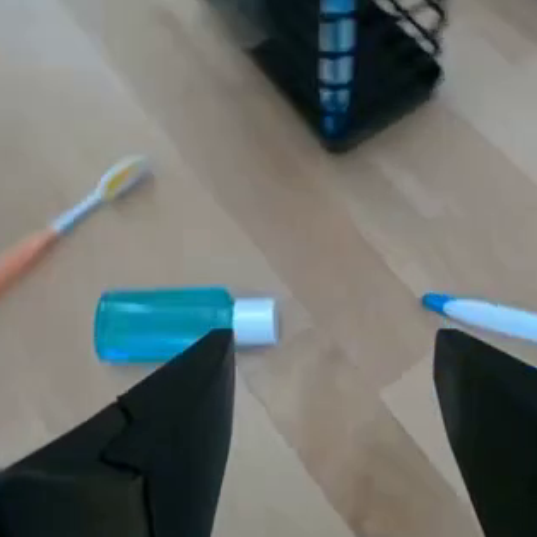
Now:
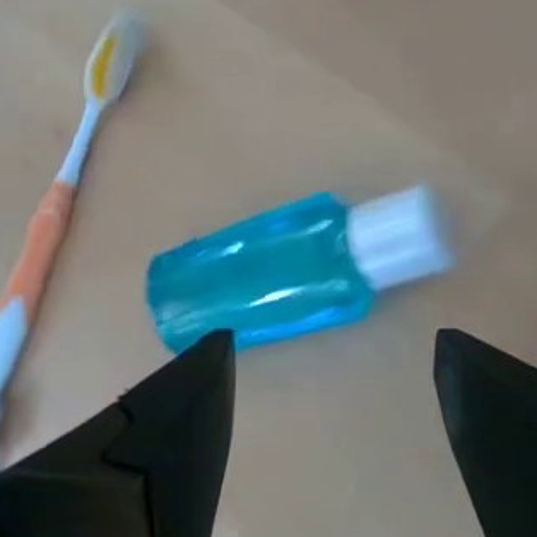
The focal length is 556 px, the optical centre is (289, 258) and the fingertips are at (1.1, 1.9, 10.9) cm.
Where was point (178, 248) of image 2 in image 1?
[126, 291]
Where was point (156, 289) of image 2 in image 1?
[107, 313]
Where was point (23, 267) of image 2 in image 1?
out of view
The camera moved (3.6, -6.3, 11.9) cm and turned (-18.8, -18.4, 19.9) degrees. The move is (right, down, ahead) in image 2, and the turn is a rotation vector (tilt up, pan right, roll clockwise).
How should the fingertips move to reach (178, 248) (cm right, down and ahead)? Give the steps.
In image 1: (126, 291)
Lens distortion: small
Without the rotation = (126, 291) rotated by (18.8, 18.4, -19.9) degrees = (294, 132)
Shift in x = 294 - 178 = 116 px
Pixels from centre = 294 - 289 = 5 px
Depth = (focal length * move right - pixels from centre * move ahead) / shift = (556 * 3.6 - 5 * 11.9) / 116 = (2001.6 - 59.5) / 116 = 1942.1 / 116 = 16.7 cm
Right of the camera = (x - centre x) * depth / focal length = (178 - 289) * 16.7 / 556 = -3.3 cm
Down from the camera = (y - centre y) * depth / focal length = (248 - 258) * 16.7 / 556 = -0.3 cm
From the fingertips = (right, down, depth) - fingertips = (-3.3, -0.3, 16.7) - (1.1, 1.9, 10.9) = (-4.4, -2.2, 5.8) cm
If I closed now, would that point be between the fingertips? no
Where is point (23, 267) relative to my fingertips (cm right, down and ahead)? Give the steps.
In image 1: out of view, so can't triangulate
Depth: about 21.4 cm
Right of the camera = (x - centre x) * depth / focal length = (23 - 289) * 21.4 / 556 = -10.2 cm
Down from the camera = (y - centre y) * depth / focal length = (267 - 258) * 21.4 / 556 = 0.3 cm
From the fingertips = (right, down, depth) - fingertips = (-10.2, 0.3, 21.4) - (1.1, 1.9, 10.9) = (-11.3, -1.6, 10.5) cm
If I closed now, would that point be between the fingertips? no
